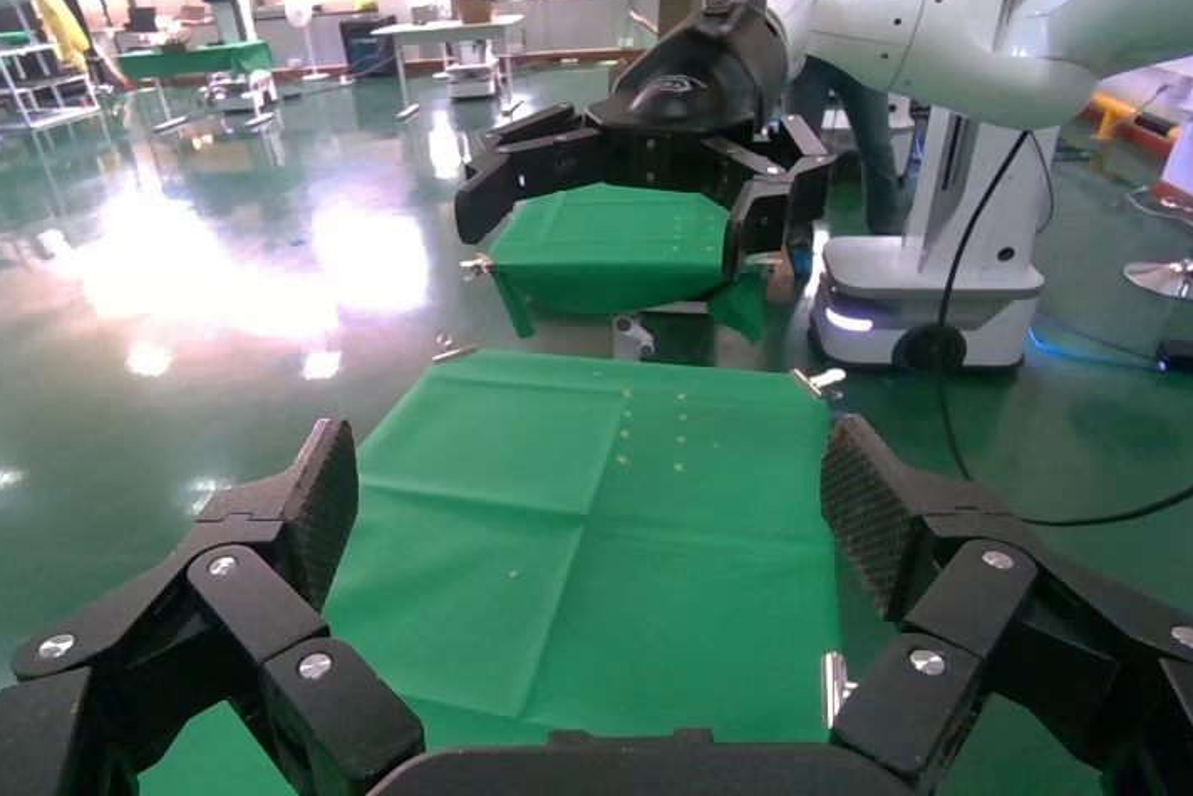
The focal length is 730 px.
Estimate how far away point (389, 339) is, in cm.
269.6
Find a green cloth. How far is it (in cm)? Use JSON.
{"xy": [240, 57], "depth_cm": 575.8}
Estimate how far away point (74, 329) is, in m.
2.82
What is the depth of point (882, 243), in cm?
233.2
